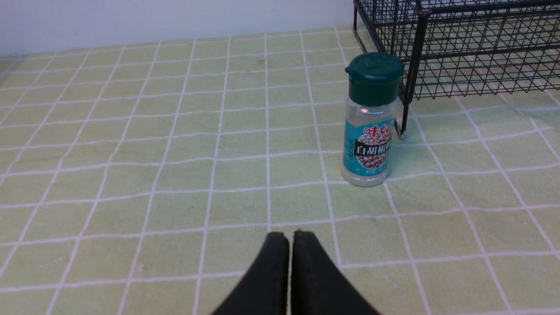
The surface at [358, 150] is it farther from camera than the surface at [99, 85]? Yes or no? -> No.
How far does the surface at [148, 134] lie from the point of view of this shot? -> The camera is separated from the surface at [148, 134] by 39.2 centimetres.
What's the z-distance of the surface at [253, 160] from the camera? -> The surface at [253, 160] appears at a camera distance of 35.5 centimetres.
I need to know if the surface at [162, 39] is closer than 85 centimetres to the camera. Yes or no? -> Yes.
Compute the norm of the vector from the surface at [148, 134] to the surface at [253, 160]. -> The distance of the surface at [148, 134] from the surface at [253, 160] is about 11.6 centimetres.
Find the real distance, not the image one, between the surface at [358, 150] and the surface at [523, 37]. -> The surface at [358, 150] and the surface at [523, 37] sit about 34.3 centimetres from each other.
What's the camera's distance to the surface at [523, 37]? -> Relative to the camera, the surface at [523, 37] sits at a depth of 49.3 centimetres.
